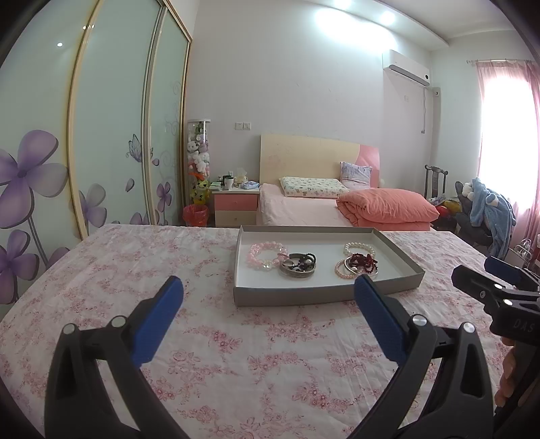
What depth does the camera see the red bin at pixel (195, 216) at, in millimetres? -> about 1924 millimetres
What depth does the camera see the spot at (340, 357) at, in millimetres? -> about 189 millimetres
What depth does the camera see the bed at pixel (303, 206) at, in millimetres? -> about 1686 millimetres
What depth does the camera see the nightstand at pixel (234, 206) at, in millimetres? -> about 2046 millimetres
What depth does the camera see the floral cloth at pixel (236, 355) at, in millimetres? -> about 192 millimetres
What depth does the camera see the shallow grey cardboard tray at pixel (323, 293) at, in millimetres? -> about 266 millimetres
